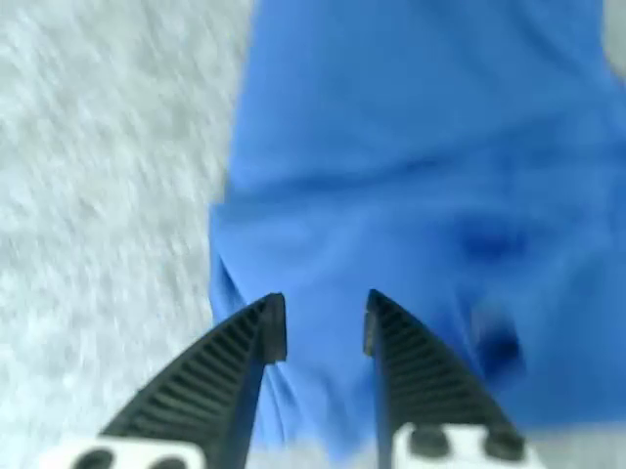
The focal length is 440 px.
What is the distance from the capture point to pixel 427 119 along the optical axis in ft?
0.541

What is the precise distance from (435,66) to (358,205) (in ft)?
0.189

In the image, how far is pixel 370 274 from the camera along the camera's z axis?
7.27 inches

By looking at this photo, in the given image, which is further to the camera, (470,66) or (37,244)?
(37,244)

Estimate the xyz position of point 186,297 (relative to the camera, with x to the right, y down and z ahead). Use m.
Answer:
(-0.054, 0.027, 0.190)

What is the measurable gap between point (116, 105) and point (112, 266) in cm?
6.6

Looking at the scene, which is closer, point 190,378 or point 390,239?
point 190,378

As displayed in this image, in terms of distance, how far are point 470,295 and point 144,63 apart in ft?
0.513

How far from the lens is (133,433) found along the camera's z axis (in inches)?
3.07

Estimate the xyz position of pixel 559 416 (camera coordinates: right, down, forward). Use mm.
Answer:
(116, 85, 207)

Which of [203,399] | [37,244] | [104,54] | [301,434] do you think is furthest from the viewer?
[301,434]

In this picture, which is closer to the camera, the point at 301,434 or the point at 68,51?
the point at 68,51

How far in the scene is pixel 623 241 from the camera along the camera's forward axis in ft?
0.579

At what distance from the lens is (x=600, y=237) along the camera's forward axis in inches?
6.96

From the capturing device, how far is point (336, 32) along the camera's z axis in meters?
0.156

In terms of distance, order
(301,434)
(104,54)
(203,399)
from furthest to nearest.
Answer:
(301,434)
(104,54)
(203,399)

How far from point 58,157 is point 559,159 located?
0.629 feet

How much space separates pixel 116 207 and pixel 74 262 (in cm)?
3.2

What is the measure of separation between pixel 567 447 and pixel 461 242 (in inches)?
4.84

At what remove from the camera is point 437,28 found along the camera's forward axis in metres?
0.155

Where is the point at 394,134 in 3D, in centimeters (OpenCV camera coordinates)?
(3.1, -3.8, 16.7)

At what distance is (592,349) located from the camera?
0.193 m

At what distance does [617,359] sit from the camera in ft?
0.639
